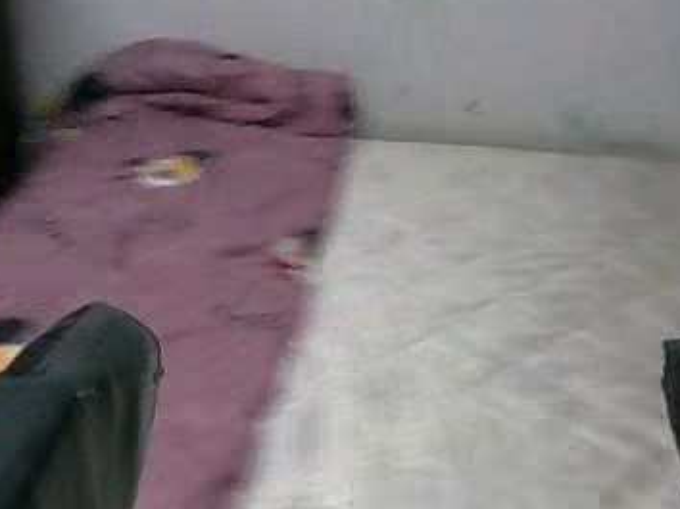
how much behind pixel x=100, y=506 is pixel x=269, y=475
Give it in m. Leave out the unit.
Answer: 0.593
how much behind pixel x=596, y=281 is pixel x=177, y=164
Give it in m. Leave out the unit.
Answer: 0.191
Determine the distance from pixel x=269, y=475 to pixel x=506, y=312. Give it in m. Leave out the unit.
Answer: 0.387
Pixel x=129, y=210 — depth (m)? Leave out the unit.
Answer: 1.065
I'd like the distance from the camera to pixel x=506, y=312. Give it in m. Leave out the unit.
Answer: 0.929
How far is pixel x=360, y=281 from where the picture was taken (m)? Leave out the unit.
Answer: 0.978
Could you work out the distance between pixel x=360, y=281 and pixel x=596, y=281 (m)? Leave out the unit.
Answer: 0.309
